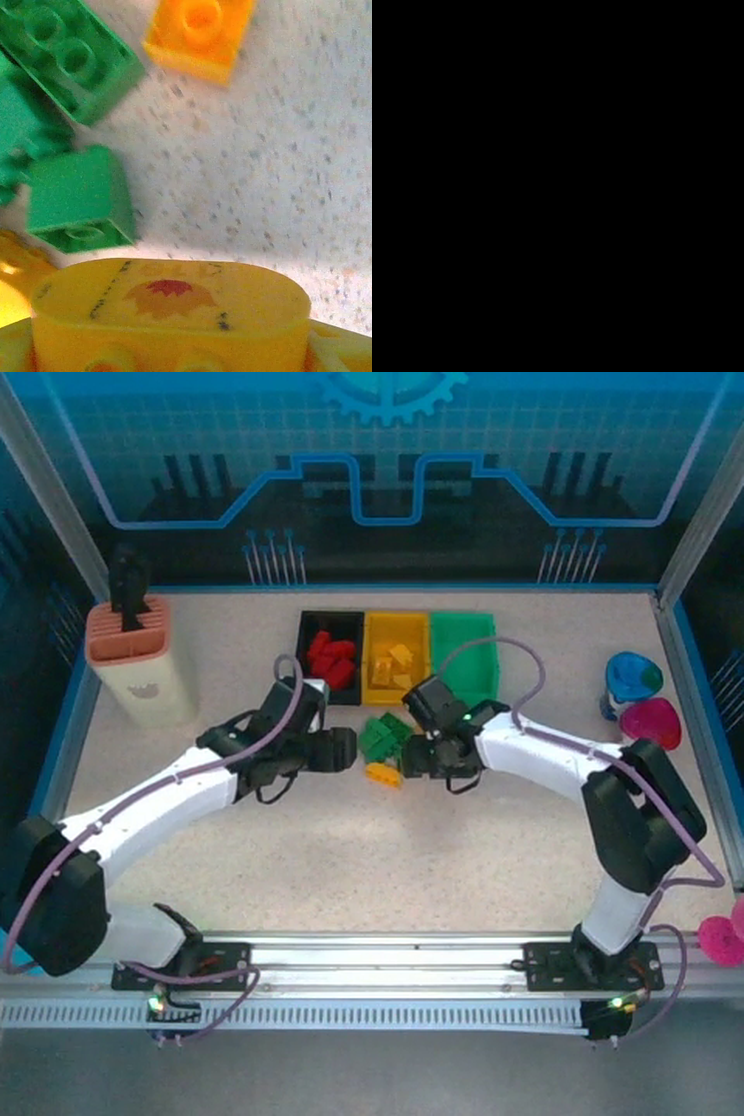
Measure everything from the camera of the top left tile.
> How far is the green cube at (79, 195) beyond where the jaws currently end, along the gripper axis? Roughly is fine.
4 centimetres
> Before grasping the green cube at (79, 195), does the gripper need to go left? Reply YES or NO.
YES
